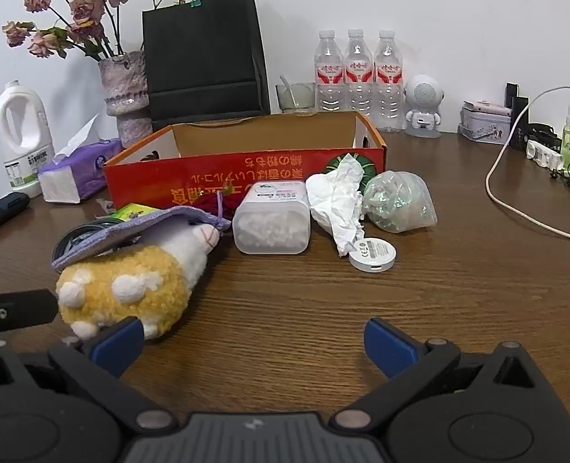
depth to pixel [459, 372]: 3.1 in
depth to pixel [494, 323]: 8.1 in
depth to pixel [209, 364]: 7.8 in
